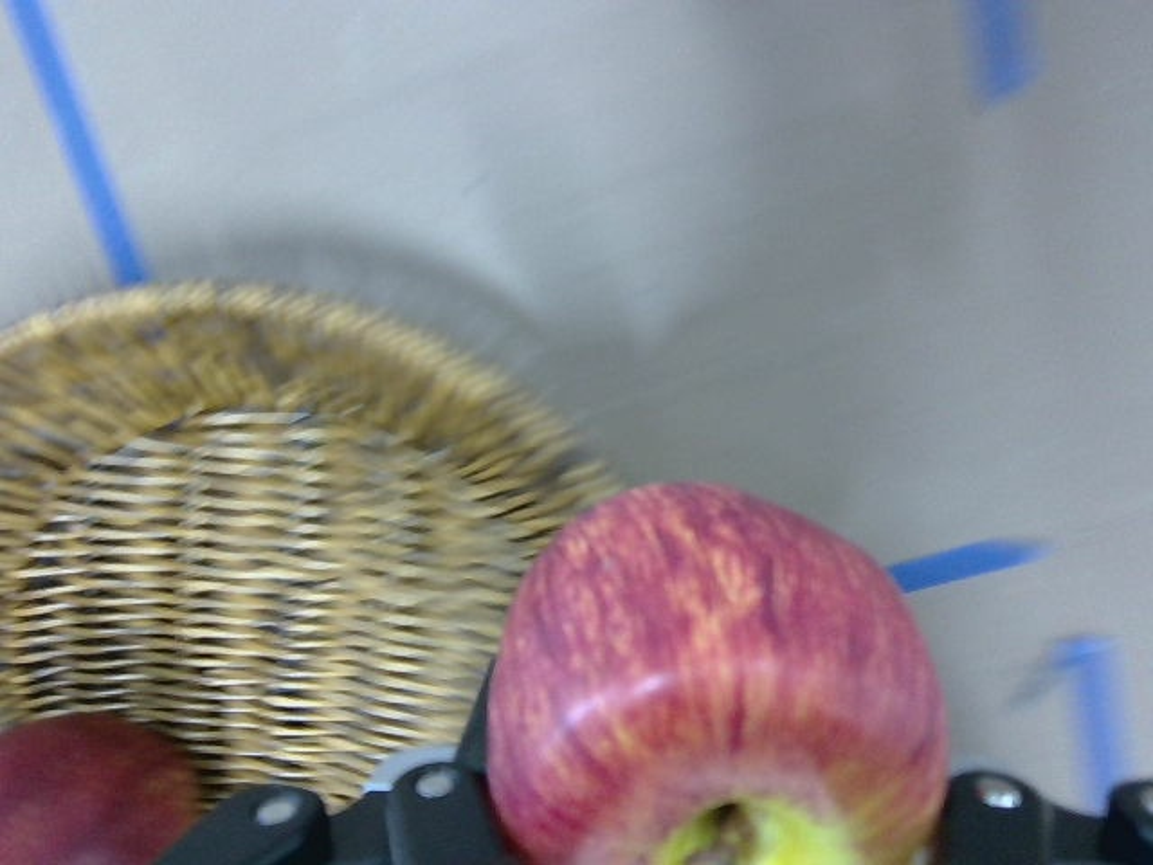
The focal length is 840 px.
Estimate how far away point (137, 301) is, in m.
0.20
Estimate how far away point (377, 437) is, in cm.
23.8
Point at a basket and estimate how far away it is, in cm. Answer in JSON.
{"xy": [233, 521], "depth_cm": 24.8}
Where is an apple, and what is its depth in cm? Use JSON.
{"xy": [716, 676], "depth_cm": 9.7}
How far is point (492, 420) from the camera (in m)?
0.22
